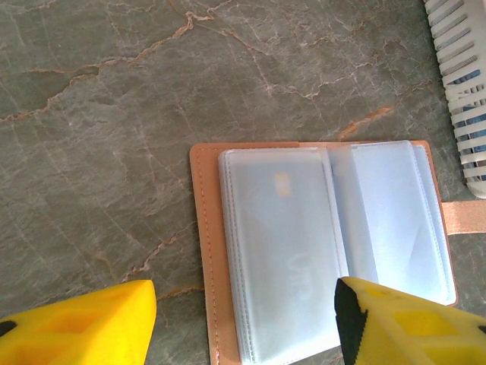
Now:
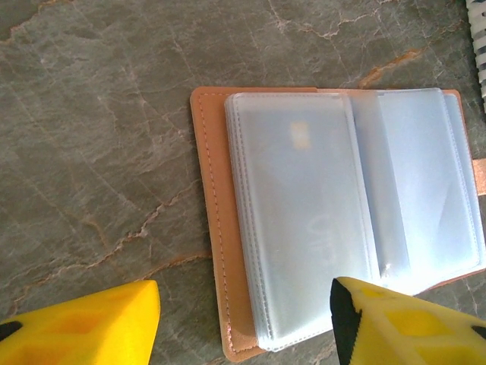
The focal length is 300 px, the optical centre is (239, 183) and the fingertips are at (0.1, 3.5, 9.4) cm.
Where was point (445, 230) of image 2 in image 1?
[415, 267]
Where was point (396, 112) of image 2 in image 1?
[369, 163]
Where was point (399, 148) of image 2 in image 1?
[371, 195]
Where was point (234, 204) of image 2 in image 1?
[224, 244]
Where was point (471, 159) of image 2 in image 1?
[439, 202]
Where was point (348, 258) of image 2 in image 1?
[323, 291]
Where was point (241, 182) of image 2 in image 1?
[230, 225]
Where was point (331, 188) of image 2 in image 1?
[309, 229]
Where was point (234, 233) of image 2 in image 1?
[224, 269]
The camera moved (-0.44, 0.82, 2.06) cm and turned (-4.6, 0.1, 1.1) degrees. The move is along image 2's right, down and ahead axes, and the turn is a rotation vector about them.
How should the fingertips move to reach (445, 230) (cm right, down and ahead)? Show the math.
Match in image 1: (415, 267)
Lens distortion: small
Corrected for the turn = (415, 267) rotated by (4.6, -0.1, -1.1) degrees = (412, 238)
Disparity in x = 412 - 445 = -33 px
Pixels from centre = 412 - 239 = 173 px
Depth = (focal length · move right - pixels from centre · move ahead) / disparity = (300 · (-0.44) - 173 · 2.06) / (-33) = (-132 - 356.38) / (-33) = -488.38 / (-33) = 14.8 cm
Right of the camera = (x - centre x) · depth / focal length = (445 - 239) · 14.8 / 300 = 10.2 cm
Down from the camera = (y - centre y) · depth / focal length = (230 - 183) · 14.8 / 300 = 2.3 cm
Offset = (right, down, depth) - fingertips = (10.2, 2.3, 14.8) - (0.1, 3.5, 9.4) = (10.1, -1.2, 5.4) cm
Between the fingers? no
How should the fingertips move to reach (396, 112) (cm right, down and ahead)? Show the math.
Match in image 1: (369, 163)
Lens distortion: small
Corrected for the turn = (369, 163) rotated by (4.6, -0.1, -1.1) degrees = (369, 136)
Disparity in x = 369 - 396 = -27 px
Pixels from centre = 369 - 239 = 130 px
Depth = (focal length · move right - pixels from centre · move ahead) / disparity = (300 · (-0.44) - 130 · 2.06) / (-27) = (-132 - 267.8) / (-27) = -399.8 / (-27) = 14.8 cm
Right of the camera ≈ 7.9 cm
Down from the camera ≈ -3.5 cm
Offset = (right, down, depth) - fingertips = (7.9, -3.5, 14.8) - (0.1, 3.5, 9.4) = (7.8, -7.0, 5.4) cm
Between the fingers? no
